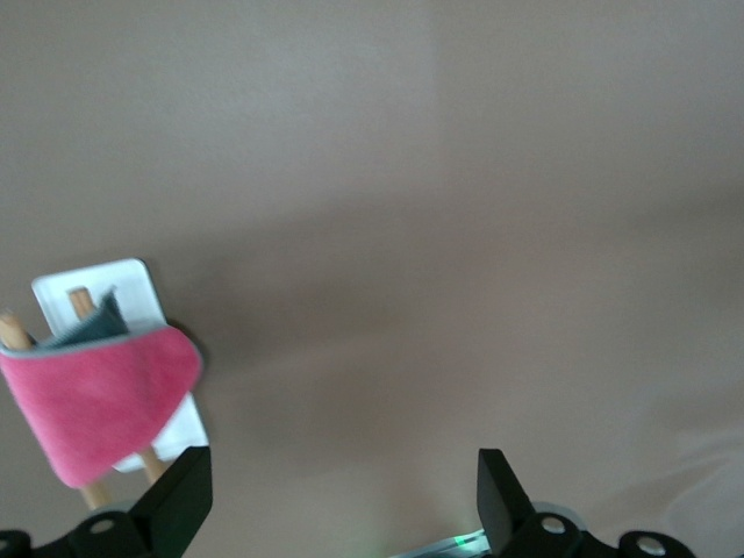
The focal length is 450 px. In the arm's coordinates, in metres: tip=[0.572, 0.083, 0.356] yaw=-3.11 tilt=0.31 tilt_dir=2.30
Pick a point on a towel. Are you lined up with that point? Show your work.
Towel: at (98, 402)
Where the gripper would land: (298, 238)
Error right in the image ≈ -0.189 m
Error up in the image ≈ -0.108 m
Image right, in the arm's axes = (cos(yaw), sin(yaw)) = (cos(-3.11), sin(-3.11)) = (-1.000, -0.032)
Image up, in the arm's axes = (-sin(yaw), cos(yaw)) = (0.032, -1.000)
Move = error right * image right + error up * image up = -0.189 * (-1.000, -0.032) + (-0.108) * (0.032, -1.000) = (0.186, 0.114) m
Target = tip + move = (0.572, 0.083) + (0.186, 0.114) = (0.758, 0.197) m
Distance to move = sqrt(0.186^2 + 0.114^2) = 0.218 m
Lined up (within 0.02 m)? 0.218 >= 0.02, so no
